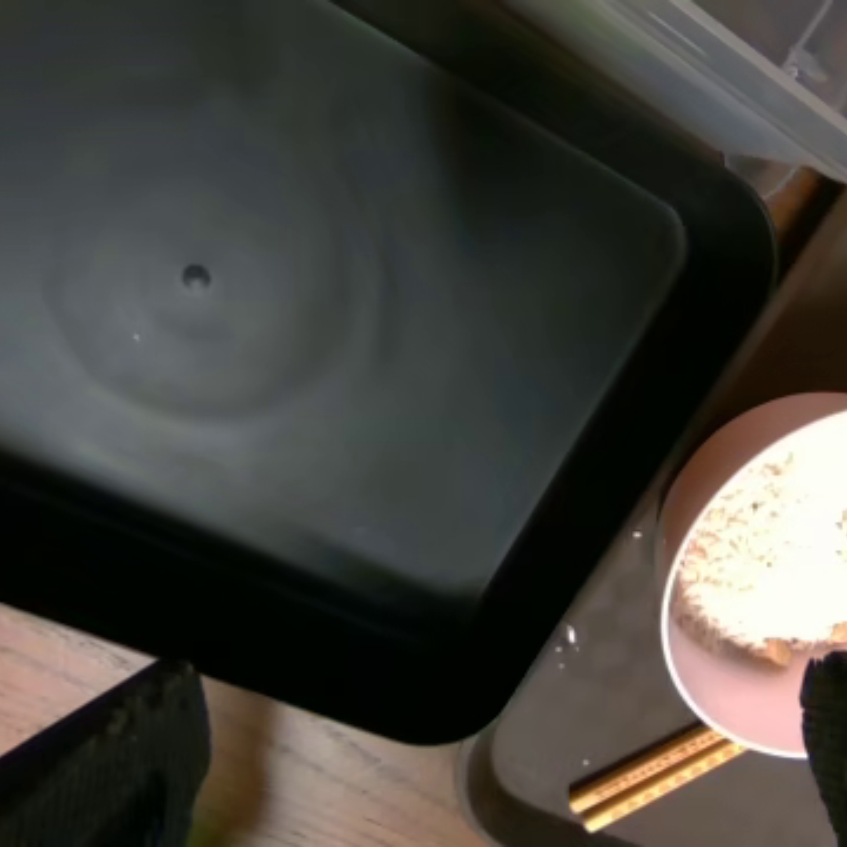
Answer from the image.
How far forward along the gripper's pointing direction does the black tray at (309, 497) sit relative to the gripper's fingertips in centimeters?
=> Approx. 13.9 cm.
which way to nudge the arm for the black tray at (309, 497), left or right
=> Should be left.
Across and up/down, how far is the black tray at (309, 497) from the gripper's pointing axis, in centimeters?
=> The gripper should go 6.1 cm left and 5.6 cm down.
